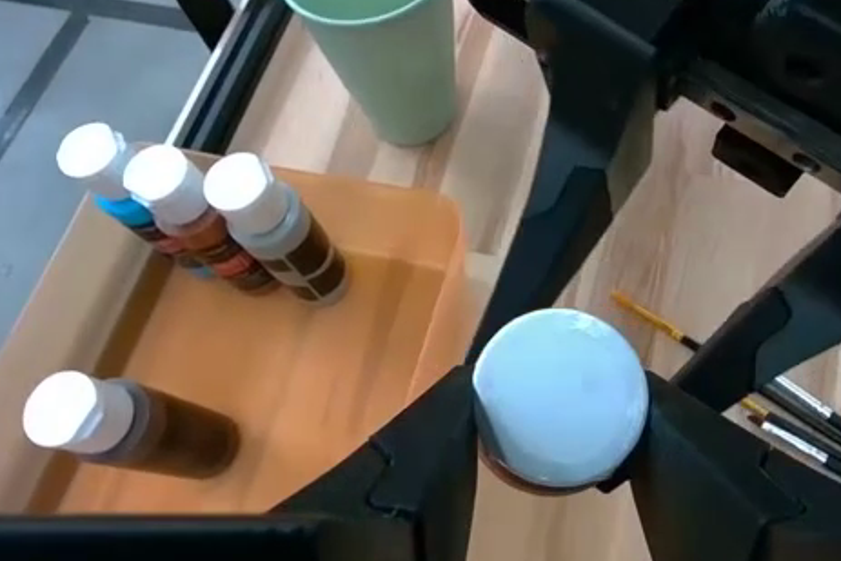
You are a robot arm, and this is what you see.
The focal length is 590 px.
Which of the white cap at [560, 382] or the brown paint bottle at [160, 175] does not have the other one to its right, from the camera's view?
the white cap
For someone standing across from the camera and looking straight back at it, is the brown paint bottle at [160, 175] to the left or right of the white cap at [560, 382]?
right
If an editor dragged the two together until they overlapped, respecting occlusion by depth, which of the white cap at [560, 382] or the brown paint bottle at [160, 175] would get covered?
the brown paint bottle
